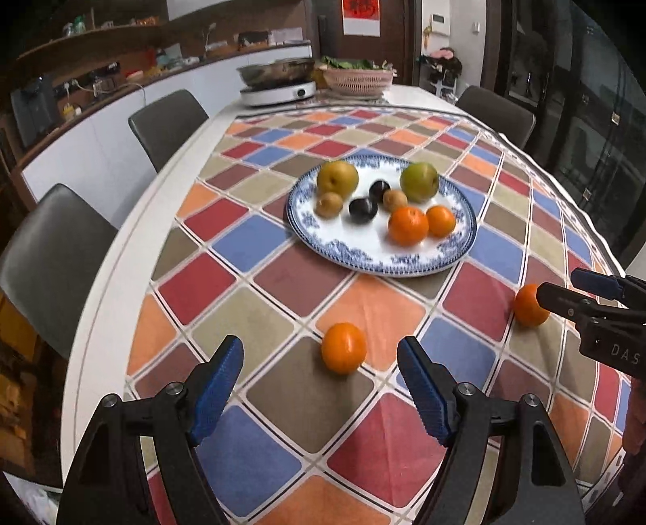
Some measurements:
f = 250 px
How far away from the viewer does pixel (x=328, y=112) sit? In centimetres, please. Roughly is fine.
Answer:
about 54 centimeters
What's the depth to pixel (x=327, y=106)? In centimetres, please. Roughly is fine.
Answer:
about 58 centimeters
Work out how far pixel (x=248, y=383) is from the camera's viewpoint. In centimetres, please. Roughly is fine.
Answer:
about 17 centimeters
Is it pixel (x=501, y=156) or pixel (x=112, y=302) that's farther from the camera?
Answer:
pixel (x=501, y=156)
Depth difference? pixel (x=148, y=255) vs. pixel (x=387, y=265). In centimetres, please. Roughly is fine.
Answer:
about 5 centimeters
